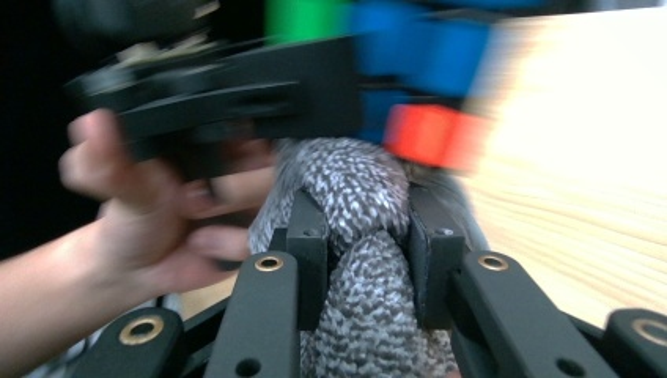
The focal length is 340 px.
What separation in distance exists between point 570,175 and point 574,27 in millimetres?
299

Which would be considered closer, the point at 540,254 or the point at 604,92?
the point at 540,254

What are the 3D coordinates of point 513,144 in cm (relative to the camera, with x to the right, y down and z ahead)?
(15.7, -3.9, 29.5)

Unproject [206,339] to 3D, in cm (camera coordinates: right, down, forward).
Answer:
(-2.5, 3.0, 6.7)

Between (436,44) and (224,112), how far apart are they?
5.5 centimetres

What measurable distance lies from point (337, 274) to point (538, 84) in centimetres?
37.4

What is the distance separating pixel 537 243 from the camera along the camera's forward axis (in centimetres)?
21.3

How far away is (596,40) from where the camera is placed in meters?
0.383

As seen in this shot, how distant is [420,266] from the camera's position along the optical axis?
0.075 metres

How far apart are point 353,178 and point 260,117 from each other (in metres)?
0.031

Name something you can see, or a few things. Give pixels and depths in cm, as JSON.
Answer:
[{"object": "bunched grey cloth", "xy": [362, 197], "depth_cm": 8.0}, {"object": "cube", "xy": [425, 134], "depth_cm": 8.2}]

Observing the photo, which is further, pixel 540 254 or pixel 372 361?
pixel 540 254

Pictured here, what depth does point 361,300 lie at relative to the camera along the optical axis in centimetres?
7.2

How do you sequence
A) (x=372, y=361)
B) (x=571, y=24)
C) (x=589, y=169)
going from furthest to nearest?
(x=571, y=24), (x=589, y=169), (x=372, y=361)

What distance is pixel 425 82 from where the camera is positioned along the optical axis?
77mm

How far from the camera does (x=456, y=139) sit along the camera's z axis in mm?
80

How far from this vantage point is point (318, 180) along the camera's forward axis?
0.086 meters

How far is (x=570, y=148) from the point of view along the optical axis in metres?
0.266
